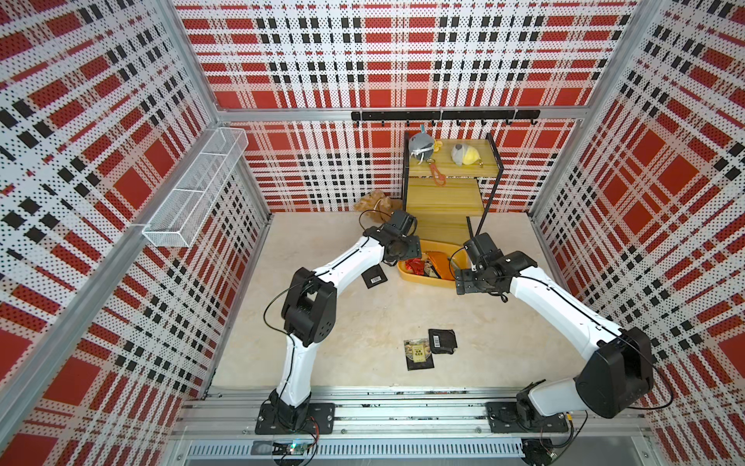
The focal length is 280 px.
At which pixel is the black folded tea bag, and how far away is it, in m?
(442, 341), 0.885 m
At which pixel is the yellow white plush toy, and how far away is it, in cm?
(462, 154), 86.6 cm
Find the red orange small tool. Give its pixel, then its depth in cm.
(439, 179), 86.2 cm
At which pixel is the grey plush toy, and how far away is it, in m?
(421, 144), 0.870 m
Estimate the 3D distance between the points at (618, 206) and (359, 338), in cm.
87.0
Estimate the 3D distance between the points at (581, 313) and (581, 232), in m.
0.642
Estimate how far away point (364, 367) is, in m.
0.844
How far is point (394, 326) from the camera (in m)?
0.920
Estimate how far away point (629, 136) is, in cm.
79.0
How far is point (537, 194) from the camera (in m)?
1.210
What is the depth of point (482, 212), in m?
0.998
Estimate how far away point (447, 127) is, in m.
0.986
